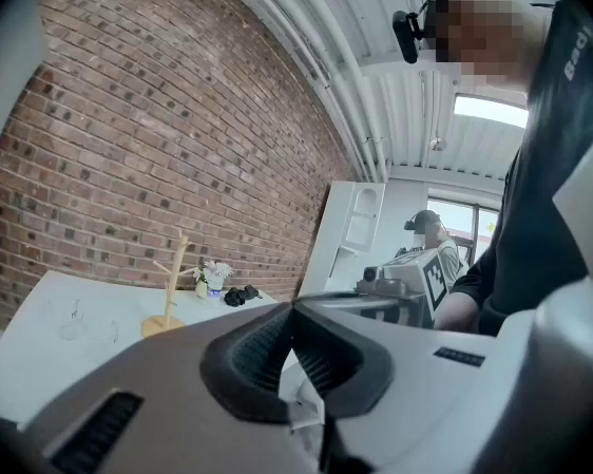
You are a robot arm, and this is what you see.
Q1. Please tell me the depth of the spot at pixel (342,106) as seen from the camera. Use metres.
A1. 1.277 metres.

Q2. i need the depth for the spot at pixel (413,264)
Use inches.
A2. 5.9 inches.

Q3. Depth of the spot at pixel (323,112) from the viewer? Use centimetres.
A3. 133.4 centimetres.

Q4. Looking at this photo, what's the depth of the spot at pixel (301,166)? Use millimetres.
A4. 1261 millimetres.

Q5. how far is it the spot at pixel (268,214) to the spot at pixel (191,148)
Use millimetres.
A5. 637 millimetres.

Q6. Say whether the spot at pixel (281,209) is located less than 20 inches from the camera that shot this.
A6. No.

